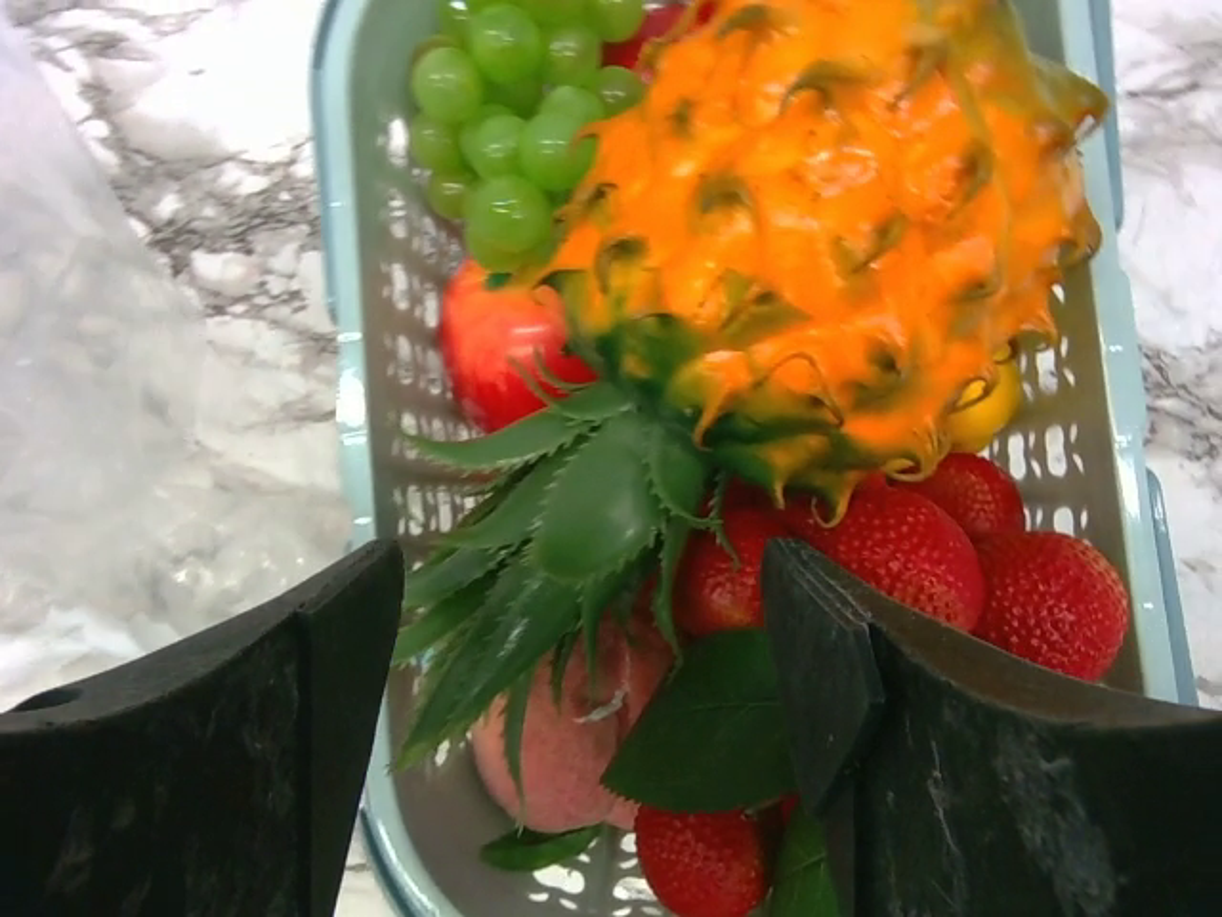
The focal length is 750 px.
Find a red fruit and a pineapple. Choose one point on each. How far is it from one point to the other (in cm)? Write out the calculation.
Red fruit: at (1054, 593), depth ~ 15.9 cm
Pineapple: at (833, 211), depth ~ 12.1 cm
Difference in the image plane ~ 9.0 cm
Depth difference = 15.9 - 12.1 = 3.8 cm
Total distance = sqrt(difference in the image plane**2 + depth difference**2) = sqrt(9.0**2 + 3.8**2) = 9.8 cm
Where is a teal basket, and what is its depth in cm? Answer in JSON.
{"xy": [1075, 459], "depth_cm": 19.0}
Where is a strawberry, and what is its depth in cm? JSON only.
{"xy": [974, 491], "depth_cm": 20.4}
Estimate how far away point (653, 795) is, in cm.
15.8
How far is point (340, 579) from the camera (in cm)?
11.8
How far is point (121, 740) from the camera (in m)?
0.06
